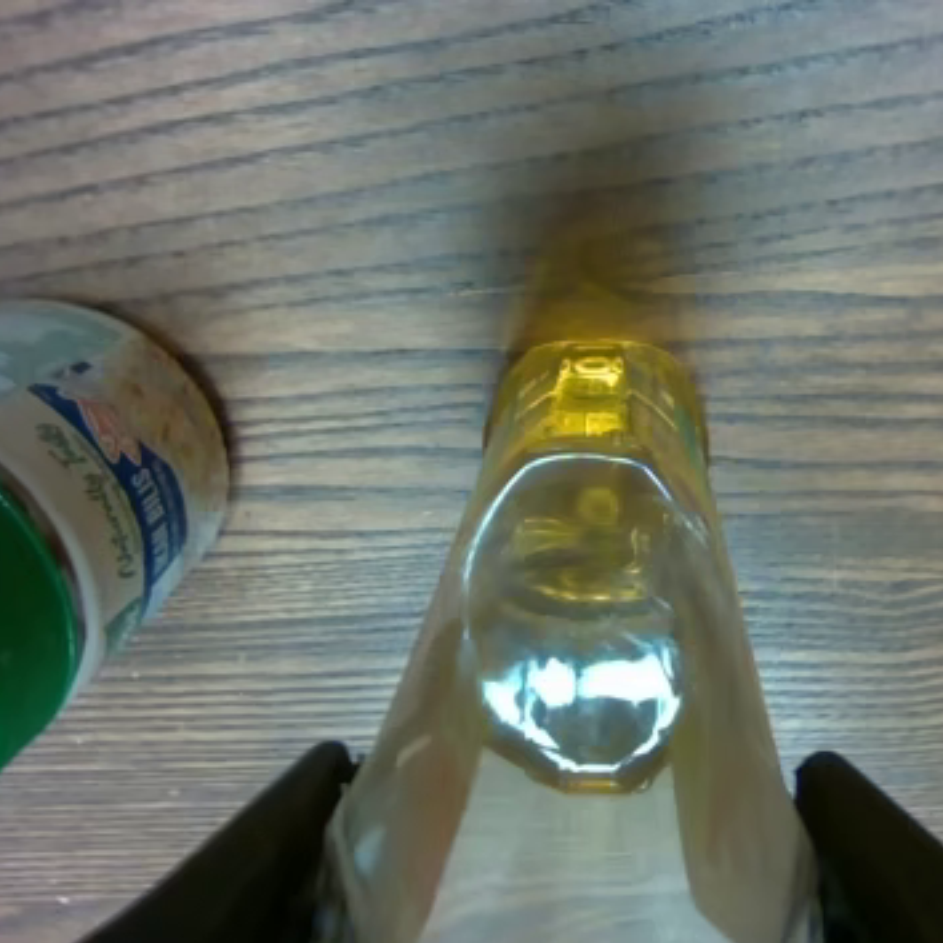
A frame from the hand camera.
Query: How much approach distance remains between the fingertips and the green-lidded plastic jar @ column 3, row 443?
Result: 4.4 cm.
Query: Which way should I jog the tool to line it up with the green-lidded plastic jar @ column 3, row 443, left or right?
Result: Should be left.
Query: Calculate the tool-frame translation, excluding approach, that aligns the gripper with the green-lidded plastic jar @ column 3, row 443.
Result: Shift 8.8 cm left and 2.3 cm up.
